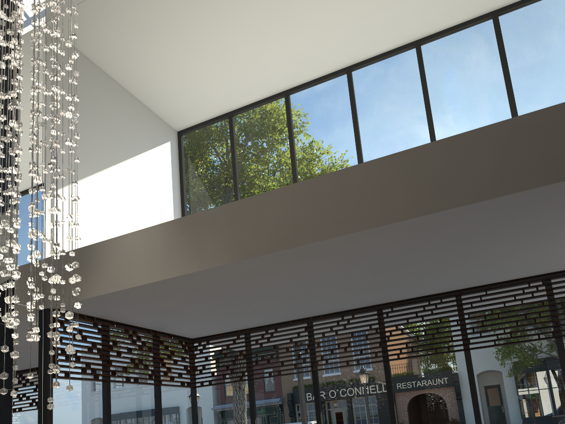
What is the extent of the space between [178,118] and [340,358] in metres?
4.16

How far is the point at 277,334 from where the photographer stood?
6046mm

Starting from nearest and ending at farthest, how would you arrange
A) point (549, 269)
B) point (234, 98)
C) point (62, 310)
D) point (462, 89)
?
point (62, 310)
point (549, 269)
point (462, 89)
point (234, 98)

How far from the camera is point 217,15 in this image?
238 inches

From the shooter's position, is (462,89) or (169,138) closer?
(462,89)

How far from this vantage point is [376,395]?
17.3 feet

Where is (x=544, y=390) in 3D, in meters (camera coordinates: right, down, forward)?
(2.59, 1.72, 4.63)

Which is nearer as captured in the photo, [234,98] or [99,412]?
[99,412]

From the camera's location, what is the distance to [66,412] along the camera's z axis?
4423 mm

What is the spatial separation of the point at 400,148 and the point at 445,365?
8.56 ft

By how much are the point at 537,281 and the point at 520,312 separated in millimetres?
347

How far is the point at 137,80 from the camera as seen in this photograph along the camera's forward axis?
683 cm

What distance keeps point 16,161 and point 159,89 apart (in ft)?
11.4

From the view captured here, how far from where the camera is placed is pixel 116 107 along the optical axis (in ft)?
21.8

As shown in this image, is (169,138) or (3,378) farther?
(169,138)

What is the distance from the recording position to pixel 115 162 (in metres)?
6.28

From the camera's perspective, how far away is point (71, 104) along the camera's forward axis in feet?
12.5

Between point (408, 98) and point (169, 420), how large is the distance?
4843mm

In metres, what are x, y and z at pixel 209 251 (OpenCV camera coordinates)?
(-0.59, 0.31, 4.03)

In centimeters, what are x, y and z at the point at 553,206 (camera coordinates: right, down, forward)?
(182, -3, 343)

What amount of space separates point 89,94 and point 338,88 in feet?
9.90

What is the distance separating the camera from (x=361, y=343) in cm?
557

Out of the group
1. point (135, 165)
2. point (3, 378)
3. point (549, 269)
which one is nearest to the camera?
point (3, 378)
